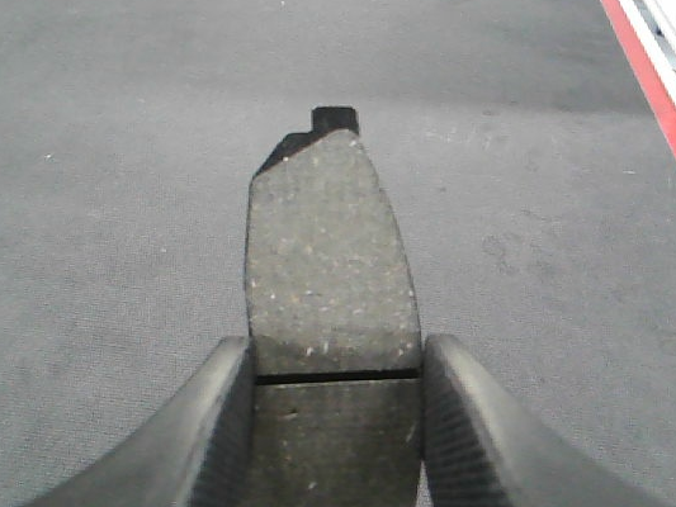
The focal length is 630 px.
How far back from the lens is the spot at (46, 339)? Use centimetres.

44.4

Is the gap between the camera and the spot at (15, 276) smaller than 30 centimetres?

No.

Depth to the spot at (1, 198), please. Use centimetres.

54.9

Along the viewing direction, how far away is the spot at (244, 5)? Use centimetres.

85.9

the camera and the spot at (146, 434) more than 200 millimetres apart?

No.

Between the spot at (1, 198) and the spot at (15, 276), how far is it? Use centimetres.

10.4

